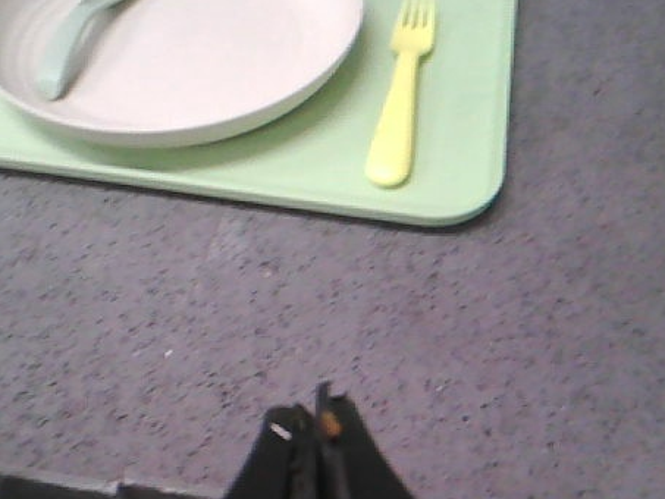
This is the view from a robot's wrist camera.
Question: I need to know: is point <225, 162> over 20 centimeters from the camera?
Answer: Yep.

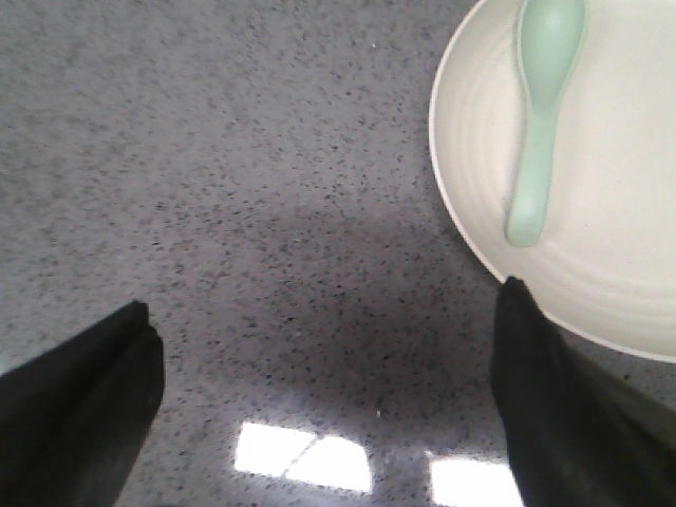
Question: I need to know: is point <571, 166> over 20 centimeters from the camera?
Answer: Yep.

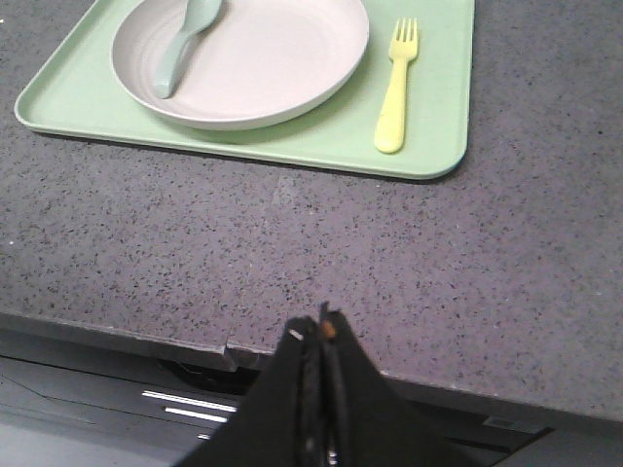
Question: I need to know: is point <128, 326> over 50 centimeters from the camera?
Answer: Nope.

